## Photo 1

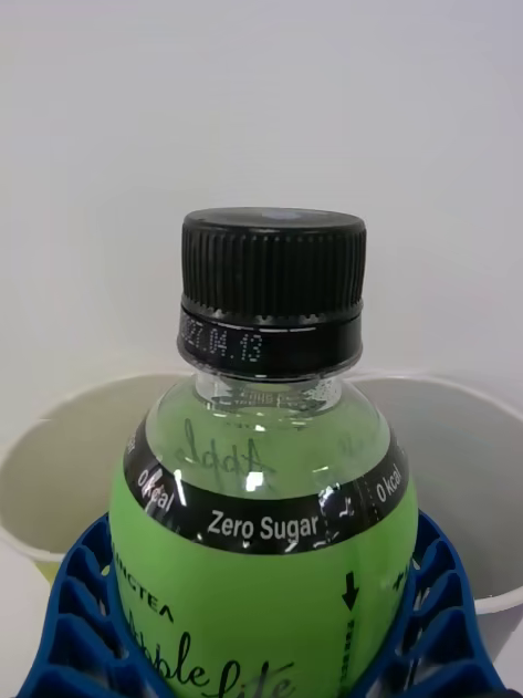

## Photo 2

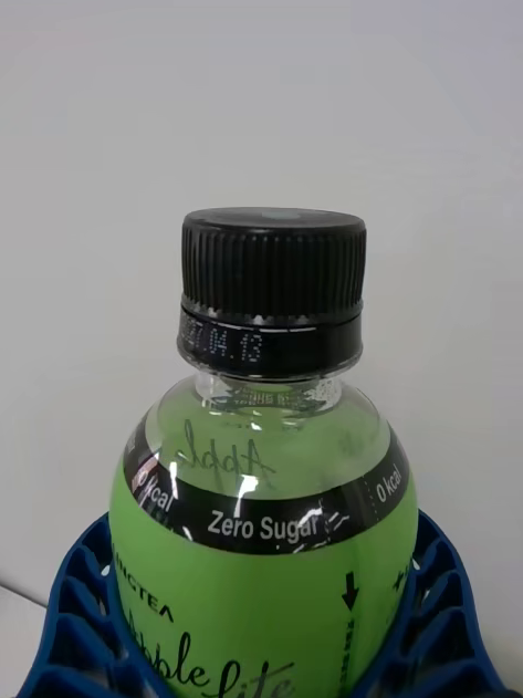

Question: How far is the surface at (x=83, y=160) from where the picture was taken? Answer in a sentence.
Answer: From where the picture was taken, the surface at (x=83, y=160) is about 272 millimetres away.

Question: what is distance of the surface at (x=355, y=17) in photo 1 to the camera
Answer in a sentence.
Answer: The depth of the surface at (x=355, y=17) in photo 1 is 273 millimetres.

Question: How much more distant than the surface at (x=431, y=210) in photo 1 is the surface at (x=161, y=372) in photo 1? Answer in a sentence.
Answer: From the camera, the surface at (x=161, y=372) in photo 1 is more distant than the surface at (x=431, y=210) in photo 1 by 113 millimetres.

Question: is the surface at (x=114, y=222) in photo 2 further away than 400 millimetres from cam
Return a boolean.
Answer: False

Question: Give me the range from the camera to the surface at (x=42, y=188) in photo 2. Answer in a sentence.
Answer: The photo places the surface at (x=42, y=188) in photo 2 at a depth of 284 millimetres.

